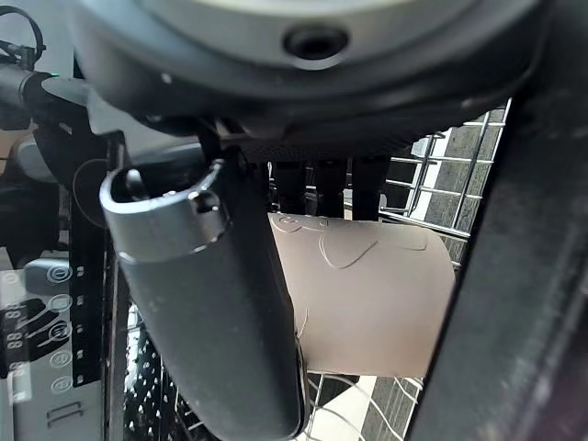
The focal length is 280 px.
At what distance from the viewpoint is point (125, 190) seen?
0.205 feet

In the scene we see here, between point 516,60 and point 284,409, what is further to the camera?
point 284,409

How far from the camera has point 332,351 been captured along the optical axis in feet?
0.334

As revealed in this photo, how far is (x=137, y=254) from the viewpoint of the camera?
60 millimetres

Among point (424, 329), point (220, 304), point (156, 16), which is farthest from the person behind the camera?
point (424, 329)

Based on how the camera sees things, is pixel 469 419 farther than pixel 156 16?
Yes

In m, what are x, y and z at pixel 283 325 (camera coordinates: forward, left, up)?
(0.080, 0.003, -0.028)

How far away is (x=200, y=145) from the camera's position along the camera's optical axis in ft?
0.200

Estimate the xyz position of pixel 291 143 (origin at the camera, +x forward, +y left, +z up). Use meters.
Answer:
(0.073, 0.000, 0.023)

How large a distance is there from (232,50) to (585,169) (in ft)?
0.218

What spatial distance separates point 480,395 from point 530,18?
0.078 metres

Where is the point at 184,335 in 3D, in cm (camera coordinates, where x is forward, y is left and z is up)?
(7.2, 2.8, -2.7)

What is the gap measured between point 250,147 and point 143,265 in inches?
1.52

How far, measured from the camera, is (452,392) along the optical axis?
0.235 feet

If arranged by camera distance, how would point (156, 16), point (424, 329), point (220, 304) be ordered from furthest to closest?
1. point (424, 329)
2. point (220, 304)
3. point (156, 16)

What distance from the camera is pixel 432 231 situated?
121mm

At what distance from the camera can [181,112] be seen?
0.057 metres

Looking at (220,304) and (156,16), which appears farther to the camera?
(220,304)

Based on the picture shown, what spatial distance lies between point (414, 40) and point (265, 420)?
0.347 ft

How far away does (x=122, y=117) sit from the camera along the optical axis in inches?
2.46

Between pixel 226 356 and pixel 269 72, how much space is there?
0.226 feet

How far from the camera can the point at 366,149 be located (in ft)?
0.270

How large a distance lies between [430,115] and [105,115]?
0.073 meters
